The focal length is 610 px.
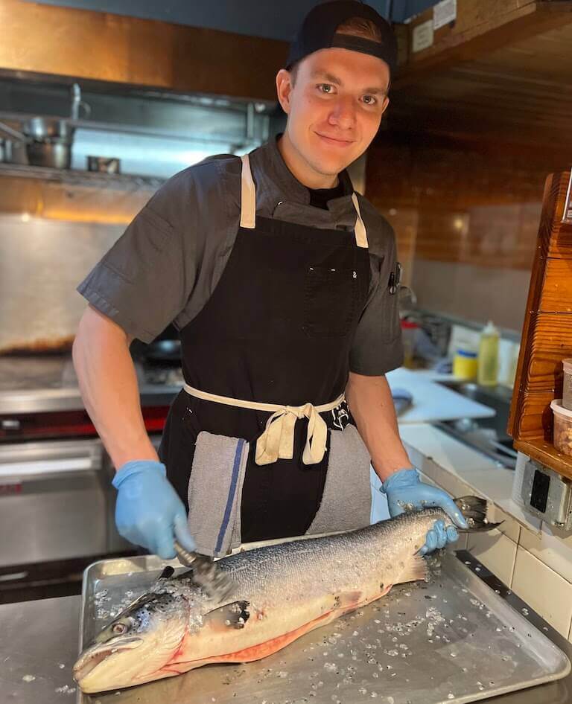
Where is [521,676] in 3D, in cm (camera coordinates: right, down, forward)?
(40, 55, 102)

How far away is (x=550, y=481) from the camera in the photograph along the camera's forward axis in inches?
49.2

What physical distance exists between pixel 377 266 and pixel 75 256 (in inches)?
77.1

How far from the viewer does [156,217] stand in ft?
4.09

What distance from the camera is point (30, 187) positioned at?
2986 mm

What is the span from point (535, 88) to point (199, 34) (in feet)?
4.16

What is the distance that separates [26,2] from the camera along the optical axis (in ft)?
7.03

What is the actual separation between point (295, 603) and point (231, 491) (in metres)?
0.33

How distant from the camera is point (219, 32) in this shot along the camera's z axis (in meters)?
2.32

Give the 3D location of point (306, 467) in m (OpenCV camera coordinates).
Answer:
(0.05, 0.27, 1.42)

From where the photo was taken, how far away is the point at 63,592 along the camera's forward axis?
101 inches

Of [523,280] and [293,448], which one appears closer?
[293,448]

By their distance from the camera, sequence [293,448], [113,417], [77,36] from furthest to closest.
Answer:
1. [77,36]
2. [293,448]
3. [113,417]

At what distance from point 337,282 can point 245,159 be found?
358mm

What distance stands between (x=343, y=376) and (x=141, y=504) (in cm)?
63

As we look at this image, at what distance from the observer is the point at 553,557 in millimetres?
1267

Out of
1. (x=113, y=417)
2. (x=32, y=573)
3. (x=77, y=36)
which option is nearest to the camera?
(x=113, y=417)

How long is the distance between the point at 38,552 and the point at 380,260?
78.9 inches

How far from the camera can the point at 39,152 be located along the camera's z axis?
278 cm

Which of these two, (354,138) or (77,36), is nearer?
(354,138)

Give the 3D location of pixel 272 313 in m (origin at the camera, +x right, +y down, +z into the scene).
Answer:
(-0.03, -0.08, 1.34)

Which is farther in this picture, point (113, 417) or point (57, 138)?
point (57, 138)

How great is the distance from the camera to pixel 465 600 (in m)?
1.22
